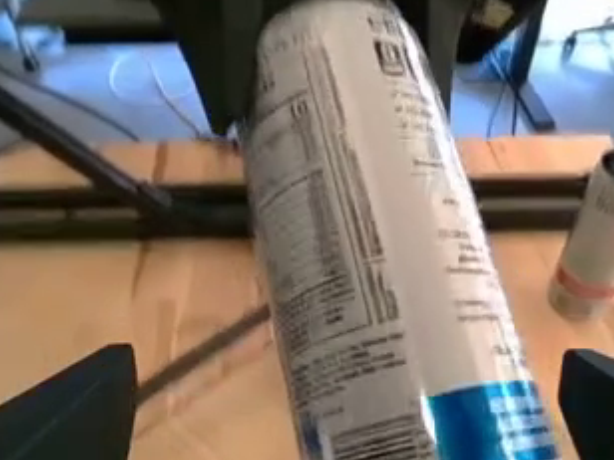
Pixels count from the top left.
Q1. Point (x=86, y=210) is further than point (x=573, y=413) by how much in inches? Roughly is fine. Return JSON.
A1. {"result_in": 23}

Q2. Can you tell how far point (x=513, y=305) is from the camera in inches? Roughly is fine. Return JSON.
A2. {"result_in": 24}

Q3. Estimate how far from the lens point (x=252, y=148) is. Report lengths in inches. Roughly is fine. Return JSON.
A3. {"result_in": 7}

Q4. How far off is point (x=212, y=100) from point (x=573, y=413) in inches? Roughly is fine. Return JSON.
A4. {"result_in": 5}

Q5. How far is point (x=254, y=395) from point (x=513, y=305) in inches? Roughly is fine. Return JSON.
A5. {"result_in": 13}

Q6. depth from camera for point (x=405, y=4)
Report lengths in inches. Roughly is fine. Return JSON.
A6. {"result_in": 9}

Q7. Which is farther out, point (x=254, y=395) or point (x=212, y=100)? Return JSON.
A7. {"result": "point (x=254, y=395)"}

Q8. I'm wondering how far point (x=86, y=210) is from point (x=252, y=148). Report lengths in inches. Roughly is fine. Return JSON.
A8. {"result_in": 22}

